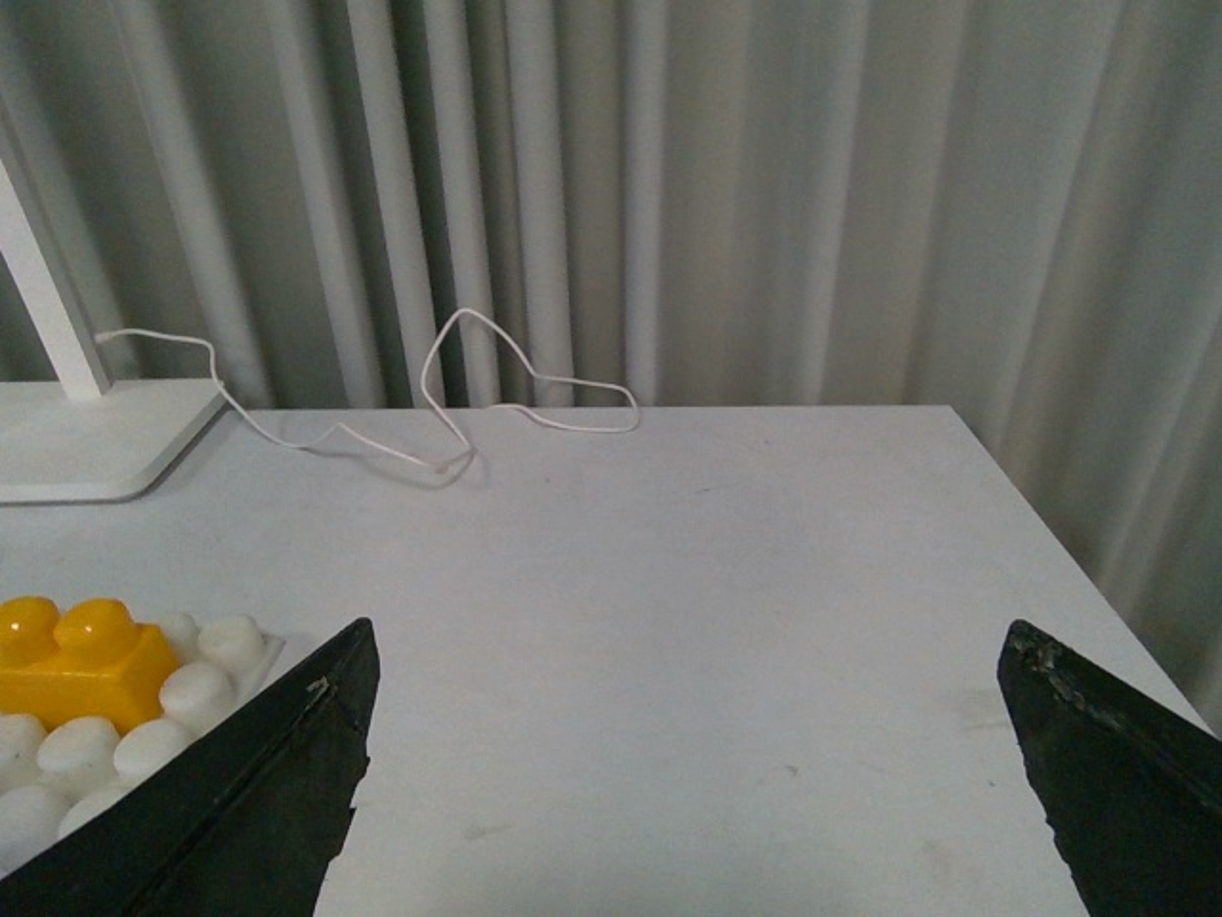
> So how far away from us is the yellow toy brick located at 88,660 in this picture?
I'd estimate 29.5 cm.
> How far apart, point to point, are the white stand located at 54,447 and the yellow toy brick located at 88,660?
Straight line: 30.0 cm.
